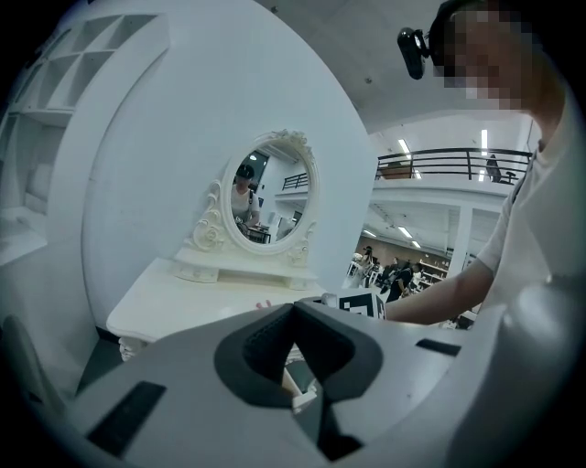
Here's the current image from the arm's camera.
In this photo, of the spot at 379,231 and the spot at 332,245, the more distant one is the spot at 379,231.
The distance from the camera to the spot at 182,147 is 481 millimetres.
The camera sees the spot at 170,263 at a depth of 513 millimetres.
